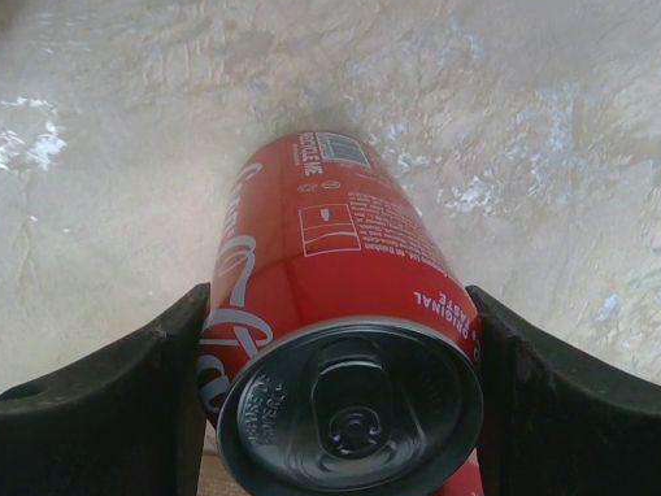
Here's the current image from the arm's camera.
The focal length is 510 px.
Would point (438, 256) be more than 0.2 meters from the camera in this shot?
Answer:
no
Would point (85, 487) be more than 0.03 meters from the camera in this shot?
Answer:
yes
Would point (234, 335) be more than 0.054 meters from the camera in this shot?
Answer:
yes
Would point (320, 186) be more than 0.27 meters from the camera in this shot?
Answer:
no
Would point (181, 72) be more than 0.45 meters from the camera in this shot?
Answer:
no
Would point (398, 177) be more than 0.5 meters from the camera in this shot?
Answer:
no
